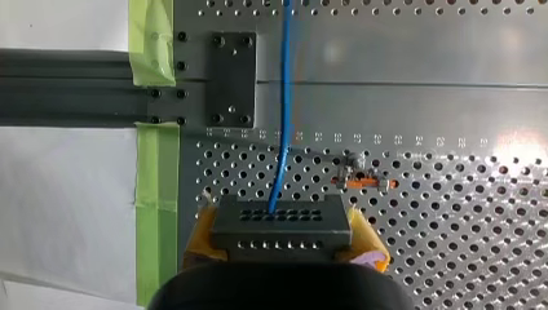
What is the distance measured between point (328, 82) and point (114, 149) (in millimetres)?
254

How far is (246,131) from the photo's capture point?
0.418 meters

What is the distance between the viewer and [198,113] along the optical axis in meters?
0.426

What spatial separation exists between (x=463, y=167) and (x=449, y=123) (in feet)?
0.150

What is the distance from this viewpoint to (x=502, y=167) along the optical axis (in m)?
0.380

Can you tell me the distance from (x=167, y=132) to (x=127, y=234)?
0.426ft

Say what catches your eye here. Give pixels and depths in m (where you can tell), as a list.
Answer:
- blue cable [284,122]
- connector [281,226]: 0.114 m

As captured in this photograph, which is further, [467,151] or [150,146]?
[150,146]

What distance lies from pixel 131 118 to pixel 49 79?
0.113 m

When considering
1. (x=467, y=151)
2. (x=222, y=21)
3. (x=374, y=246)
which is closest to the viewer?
(x=374, y=246)

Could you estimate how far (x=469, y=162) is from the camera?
1.259ft

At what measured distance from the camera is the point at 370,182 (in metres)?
0.401

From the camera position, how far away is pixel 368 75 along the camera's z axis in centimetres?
39.2

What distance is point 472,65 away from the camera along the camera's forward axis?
0.375 meters

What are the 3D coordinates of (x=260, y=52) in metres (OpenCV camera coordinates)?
(-0.016, -0.119, 0.408)

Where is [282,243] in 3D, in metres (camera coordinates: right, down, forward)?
(0.002, 0.023, 0.113)

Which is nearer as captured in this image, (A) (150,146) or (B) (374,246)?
(B) (374,246)

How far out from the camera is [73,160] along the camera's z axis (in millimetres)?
459
